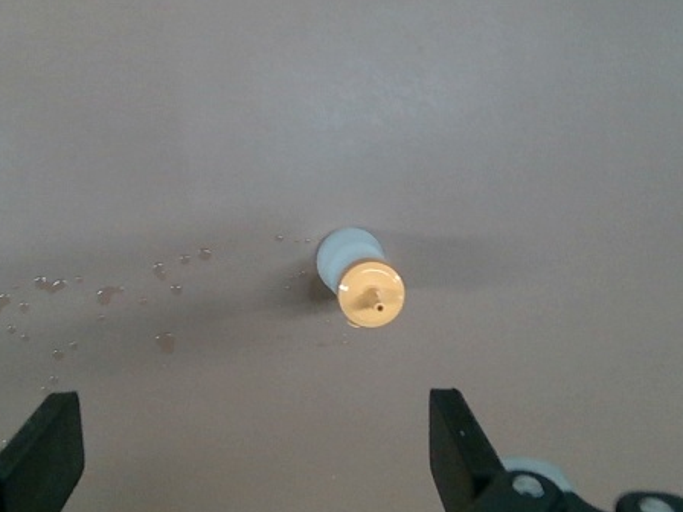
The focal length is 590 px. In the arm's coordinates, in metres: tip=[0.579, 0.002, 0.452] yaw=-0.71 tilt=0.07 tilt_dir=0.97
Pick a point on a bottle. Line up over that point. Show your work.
Bottle: pixel (355, 272)
Spot straight below the gripper: (286, 222)
Gap right in the image ≈ 0.058 m
Gap up in the image ≈ -0.023 m
Image right, in the arm's axes = (cos(yaw), sin(yaw)) = (cos(-0.71), sin(-0.71)) = (0.758, -0.652)
Image up, in the arm's axes = (-sin(yaw), cos(yaw)) = (0.652, 0.758)
Move = gap right × image right + gap up × image up = 0.058 × (0.758, -0.652) + (-0.023) × (0.652, 0.758) = (0.029, -0.055) m
Goal = tip + move = (0.579, 0.002) + (0.029, -0.055) = (0.608, -0.053) m
Length of the move = √(0.029² + (-0.055)²) = 0.062 m
Lined up before the move (within 0.02 m)? 0.062 ≥ 0.02, so no
